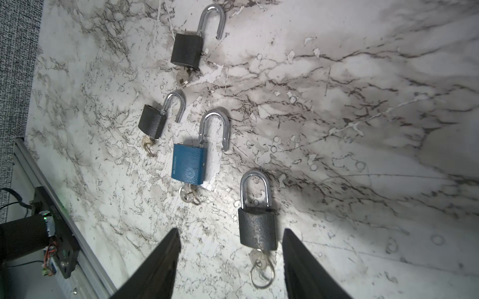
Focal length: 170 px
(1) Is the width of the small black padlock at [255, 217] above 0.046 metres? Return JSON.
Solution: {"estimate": false}
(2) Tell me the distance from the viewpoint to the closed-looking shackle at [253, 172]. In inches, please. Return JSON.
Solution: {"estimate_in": 5.7}
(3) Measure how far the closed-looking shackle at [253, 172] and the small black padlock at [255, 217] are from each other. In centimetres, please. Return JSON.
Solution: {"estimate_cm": 3.4}
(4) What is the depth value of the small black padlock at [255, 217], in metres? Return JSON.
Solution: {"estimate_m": 0.136}
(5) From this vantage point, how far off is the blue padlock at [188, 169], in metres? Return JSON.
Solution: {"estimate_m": 0.166}
